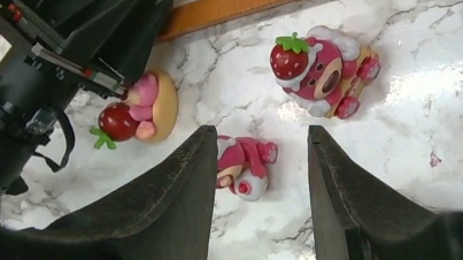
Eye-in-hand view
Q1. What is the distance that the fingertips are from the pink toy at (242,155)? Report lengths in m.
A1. 0.153 m

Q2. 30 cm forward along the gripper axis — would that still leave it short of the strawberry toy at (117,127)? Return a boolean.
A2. false

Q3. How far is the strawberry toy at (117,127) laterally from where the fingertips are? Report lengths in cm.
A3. left: 12.0 cm

